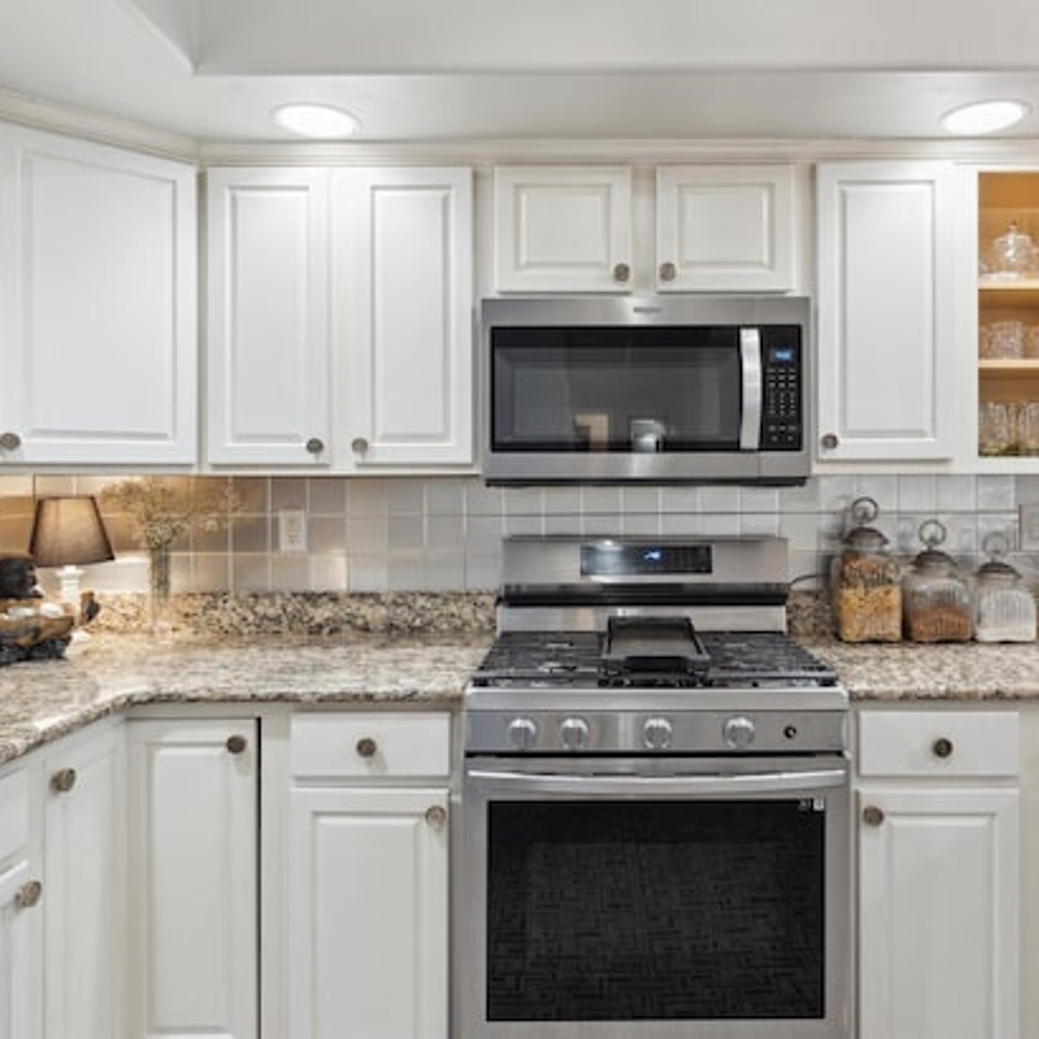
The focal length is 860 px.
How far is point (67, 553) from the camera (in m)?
2.195
